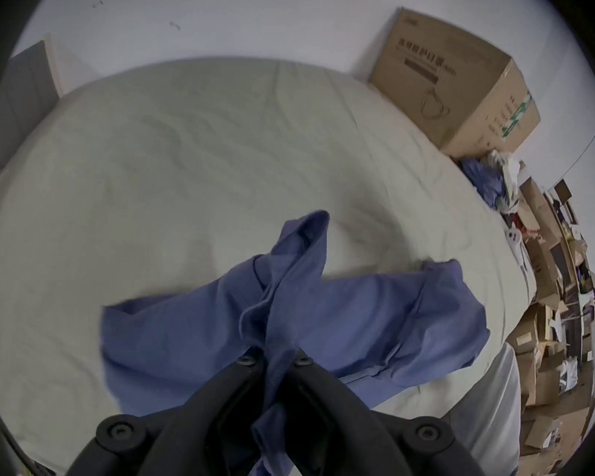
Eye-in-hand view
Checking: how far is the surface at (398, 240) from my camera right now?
30 cm

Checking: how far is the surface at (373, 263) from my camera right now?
26 cm

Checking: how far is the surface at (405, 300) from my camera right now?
21 cm

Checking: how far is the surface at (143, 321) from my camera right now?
14 cm

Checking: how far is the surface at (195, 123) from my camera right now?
32 cm

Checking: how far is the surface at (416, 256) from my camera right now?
29 cm

